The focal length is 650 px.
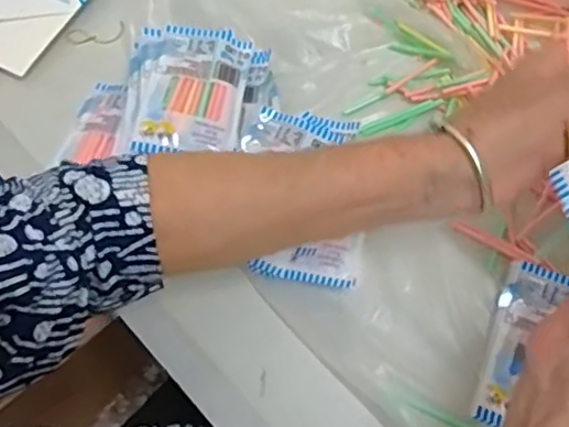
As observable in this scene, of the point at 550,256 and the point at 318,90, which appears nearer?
the point at 550,256

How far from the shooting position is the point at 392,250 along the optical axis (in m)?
0.433

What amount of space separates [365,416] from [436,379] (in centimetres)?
5.0

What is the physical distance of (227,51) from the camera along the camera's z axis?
0.475 metres

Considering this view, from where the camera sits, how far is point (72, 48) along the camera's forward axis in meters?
0.559

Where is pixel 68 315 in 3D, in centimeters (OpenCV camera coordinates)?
(-10.4, 5.0, 33.8)

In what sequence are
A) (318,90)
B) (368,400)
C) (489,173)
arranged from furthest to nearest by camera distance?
1. (318,90)
2. (368,400)
3. (489,173)

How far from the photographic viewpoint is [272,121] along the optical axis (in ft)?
1.494

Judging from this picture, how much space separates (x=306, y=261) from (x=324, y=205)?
0.097 meters

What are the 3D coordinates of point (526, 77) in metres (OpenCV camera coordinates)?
(0.128, -0.072, 0.324)

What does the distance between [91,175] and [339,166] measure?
12.7cm

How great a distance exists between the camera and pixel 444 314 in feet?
1.365

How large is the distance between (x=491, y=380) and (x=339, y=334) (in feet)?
0.333

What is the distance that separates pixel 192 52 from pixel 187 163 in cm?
15.0

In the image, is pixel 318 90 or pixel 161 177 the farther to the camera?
pixel 318 90

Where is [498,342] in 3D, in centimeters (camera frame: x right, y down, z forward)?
(13.8, 8.3, 40.0)

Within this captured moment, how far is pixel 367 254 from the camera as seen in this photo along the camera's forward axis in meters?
0.432

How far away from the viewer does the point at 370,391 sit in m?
0.409

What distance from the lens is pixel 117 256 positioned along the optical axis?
355 millimetres

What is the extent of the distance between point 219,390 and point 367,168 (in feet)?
0.601

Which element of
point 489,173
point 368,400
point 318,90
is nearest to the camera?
point 489,173

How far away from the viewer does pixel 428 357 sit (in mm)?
408

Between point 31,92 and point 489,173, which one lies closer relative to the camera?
point 489,173
